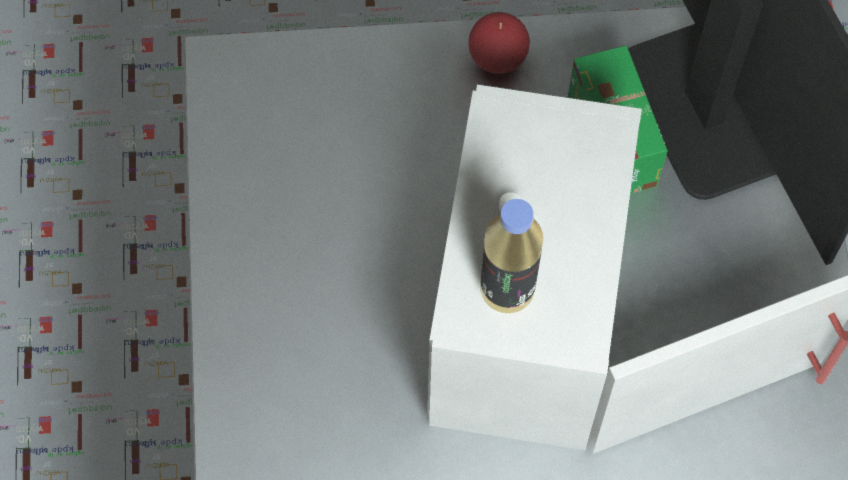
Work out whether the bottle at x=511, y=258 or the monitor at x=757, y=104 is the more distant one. My answer is the monitor.
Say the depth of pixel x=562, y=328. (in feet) Close to 6.0 ft.
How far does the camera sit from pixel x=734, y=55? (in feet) Estimated at 6.7 ft.
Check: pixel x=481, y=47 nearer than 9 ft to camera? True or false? True.
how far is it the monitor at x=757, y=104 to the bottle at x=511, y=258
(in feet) ~1.6 ft
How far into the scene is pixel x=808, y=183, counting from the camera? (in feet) 6.6 ft.
